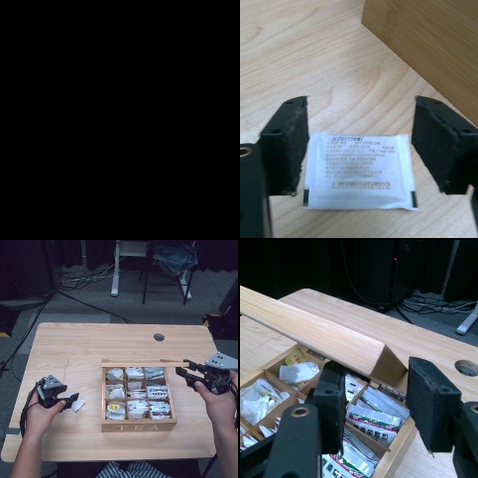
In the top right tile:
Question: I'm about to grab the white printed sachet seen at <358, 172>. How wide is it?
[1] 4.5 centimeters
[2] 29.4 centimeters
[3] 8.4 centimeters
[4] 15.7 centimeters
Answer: [1]

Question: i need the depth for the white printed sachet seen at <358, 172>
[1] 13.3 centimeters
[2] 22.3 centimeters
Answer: [1]

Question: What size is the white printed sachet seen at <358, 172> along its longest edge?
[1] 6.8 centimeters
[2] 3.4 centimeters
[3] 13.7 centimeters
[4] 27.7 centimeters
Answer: [1]

